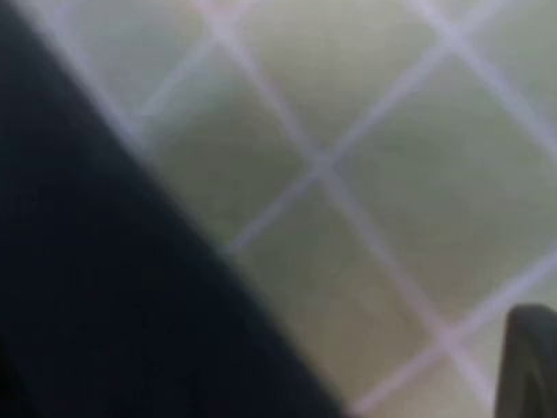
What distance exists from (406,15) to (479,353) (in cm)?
8.2

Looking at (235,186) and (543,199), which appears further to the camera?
(235,186)

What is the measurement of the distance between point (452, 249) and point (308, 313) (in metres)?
0.038

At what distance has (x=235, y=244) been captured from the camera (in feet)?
0.713

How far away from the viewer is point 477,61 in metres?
0.193

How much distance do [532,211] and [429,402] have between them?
47mm

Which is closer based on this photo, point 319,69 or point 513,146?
point 513,146

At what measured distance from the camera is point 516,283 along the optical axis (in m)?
0.178

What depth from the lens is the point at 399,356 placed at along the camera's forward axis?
7.41 inches

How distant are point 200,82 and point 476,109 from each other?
0.266 ft

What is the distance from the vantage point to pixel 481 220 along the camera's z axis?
0.185 m

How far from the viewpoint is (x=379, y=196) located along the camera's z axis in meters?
0.199

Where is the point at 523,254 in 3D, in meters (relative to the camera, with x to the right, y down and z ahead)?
(0.052, 0.010, 0.179)

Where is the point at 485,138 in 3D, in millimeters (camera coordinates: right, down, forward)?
(46, -16, 188)

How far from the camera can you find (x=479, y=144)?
7.45 inches

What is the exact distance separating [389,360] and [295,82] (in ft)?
0.250

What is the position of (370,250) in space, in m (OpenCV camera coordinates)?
(0.022, 0.010, 0.197)

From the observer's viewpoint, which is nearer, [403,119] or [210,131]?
[403,119]

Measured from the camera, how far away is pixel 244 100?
0.742 feet

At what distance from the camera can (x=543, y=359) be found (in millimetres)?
93
